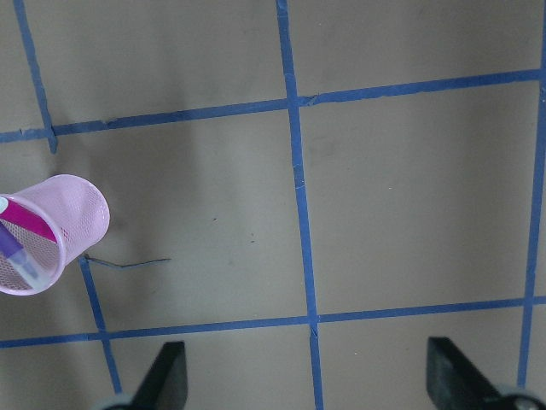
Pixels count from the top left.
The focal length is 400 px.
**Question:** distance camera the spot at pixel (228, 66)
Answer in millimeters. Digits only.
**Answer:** 376

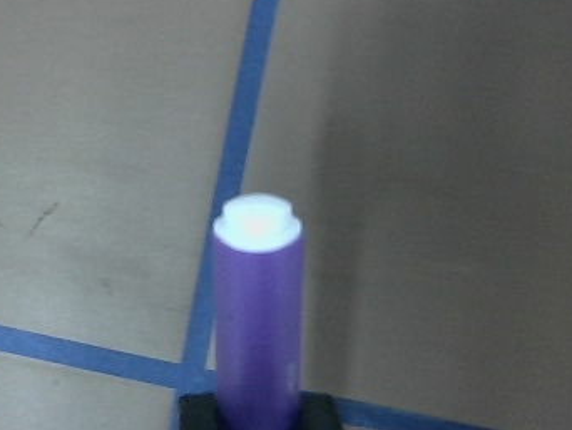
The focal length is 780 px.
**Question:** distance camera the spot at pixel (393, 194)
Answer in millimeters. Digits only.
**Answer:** 306

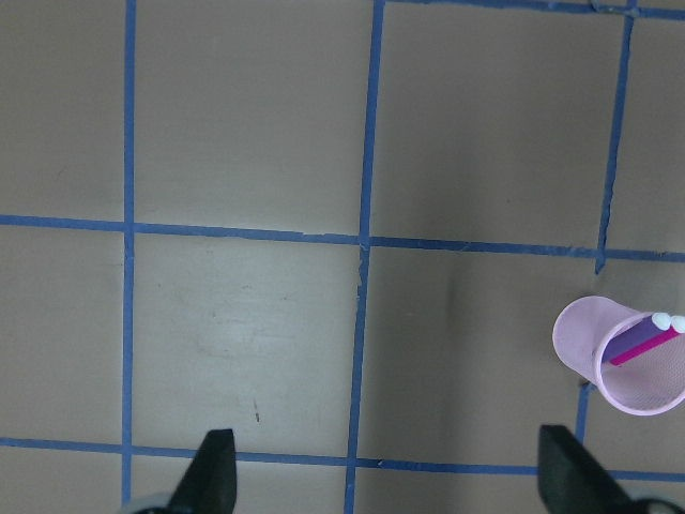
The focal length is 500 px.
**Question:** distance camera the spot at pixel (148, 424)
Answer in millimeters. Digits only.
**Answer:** 529

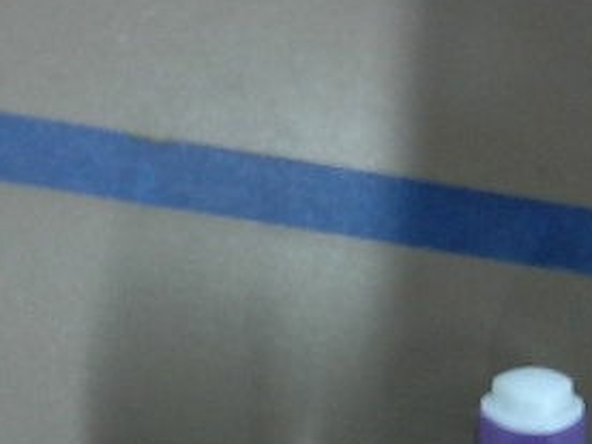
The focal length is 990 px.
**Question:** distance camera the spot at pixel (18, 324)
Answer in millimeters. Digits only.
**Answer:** 156

